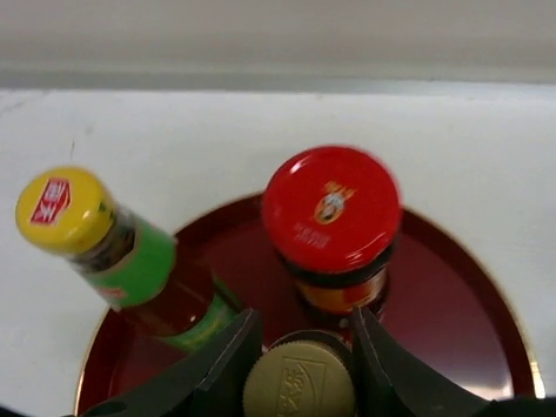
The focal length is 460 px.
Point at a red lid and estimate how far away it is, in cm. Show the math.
Pixel: (332, 201)
Opposite edges: (262, 209), (400, 209)
Size in the image = 400 − 262 = 138 px
True size ≈ 6.4 cm
Distance = focal length × true size / size in the image = 460 × 6.4 / 138 = 21.3 cm
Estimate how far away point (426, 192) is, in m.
0.370
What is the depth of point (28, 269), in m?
0.374
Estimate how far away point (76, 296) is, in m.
0.361
